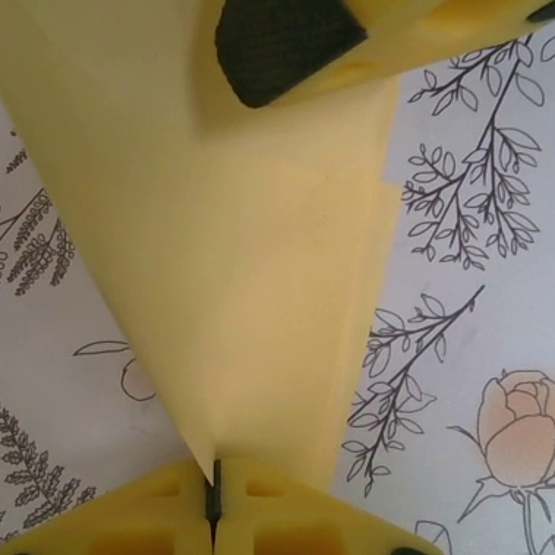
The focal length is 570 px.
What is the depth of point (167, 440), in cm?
10.1
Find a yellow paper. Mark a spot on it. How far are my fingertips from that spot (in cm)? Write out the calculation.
Where the fingertips would meet: at (213, 487), depth ≈ 9.4 cm
Yellow paper: at (229, 226), depth ≈ 10.2 cm
Forward = object depth − fingertip depth = 10.2 − 9.4 = 0.8 cm
Right of the fingertips ≈ 0.3 cm
Down from the fingertips ≈ -4.4 cm
Straight-line distance = √(forward² + right² + down²) = √(0.8² + 0.3² + (-4.4)²) = 4.5 cm
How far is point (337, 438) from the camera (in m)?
0.097
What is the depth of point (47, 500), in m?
0.102
